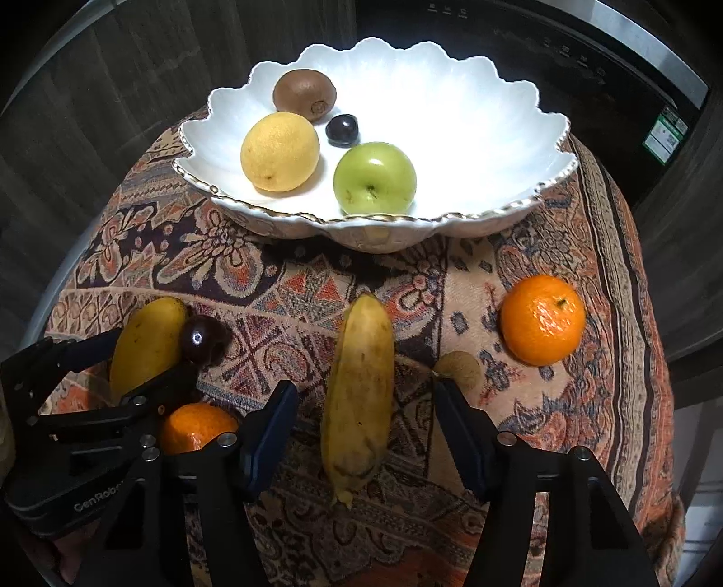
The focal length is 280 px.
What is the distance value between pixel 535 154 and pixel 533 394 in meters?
0.155

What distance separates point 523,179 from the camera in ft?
0.464

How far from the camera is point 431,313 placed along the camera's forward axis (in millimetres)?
150

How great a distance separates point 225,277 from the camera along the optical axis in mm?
161

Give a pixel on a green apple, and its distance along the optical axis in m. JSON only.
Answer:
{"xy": [375, 178], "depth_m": 0.133}

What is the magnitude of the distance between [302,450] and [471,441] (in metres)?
0.084

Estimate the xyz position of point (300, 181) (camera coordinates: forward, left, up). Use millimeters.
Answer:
(164, 42, 84)

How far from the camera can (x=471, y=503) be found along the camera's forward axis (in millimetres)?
107

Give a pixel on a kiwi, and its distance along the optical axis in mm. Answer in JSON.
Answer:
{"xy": [304, 94], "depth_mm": 182}

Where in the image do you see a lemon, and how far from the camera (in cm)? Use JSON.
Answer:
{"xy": [280, 151], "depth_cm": 14.2}

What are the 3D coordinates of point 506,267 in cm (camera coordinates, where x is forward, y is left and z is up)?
(15.9, -8.9, 2.7)

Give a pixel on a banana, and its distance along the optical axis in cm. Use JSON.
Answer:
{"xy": [359, 392], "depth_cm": 11.2}

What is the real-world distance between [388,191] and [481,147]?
118 millimetres

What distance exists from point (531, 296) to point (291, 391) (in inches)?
4.58

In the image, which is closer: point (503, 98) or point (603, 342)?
point (603, 342)

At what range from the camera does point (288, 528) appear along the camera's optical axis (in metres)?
0.105

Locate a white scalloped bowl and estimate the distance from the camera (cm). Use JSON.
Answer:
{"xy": [474, 126], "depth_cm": 19.0}

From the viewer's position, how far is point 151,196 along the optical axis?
203 mm

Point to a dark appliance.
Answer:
[632,67]

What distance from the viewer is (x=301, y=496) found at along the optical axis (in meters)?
0.113

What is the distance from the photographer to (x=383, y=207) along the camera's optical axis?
0.462 ft

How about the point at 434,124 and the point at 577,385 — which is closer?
the point at 577,385

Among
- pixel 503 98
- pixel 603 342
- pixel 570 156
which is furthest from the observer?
pixel 503 98
